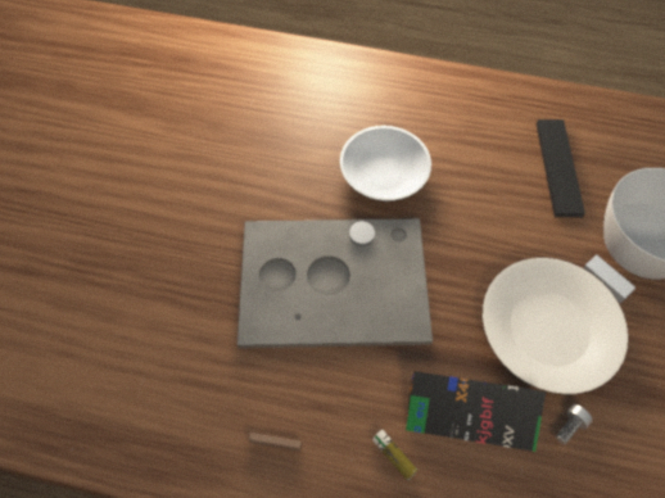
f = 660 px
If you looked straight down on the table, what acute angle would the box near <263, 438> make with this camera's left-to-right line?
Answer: Approx. 9°.
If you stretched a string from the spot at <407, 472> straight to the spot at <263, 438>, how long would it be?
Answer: Approx. 14 centimetres.
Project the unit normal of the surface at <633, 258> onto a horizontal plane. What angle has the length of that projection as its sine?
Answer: Approx. 80°.
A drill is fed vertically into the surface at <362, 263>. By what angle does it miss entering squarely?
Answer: Approx. 0°.
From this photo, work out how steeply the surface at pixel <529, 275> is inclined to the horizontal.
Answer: Approx. 30°.
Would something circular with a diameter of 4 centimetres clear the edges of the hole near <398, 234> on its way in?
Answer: Nope.
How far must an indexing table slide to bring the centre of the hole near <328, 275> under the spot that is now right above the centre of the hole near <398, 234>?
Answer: Approx. 10 centimetres.
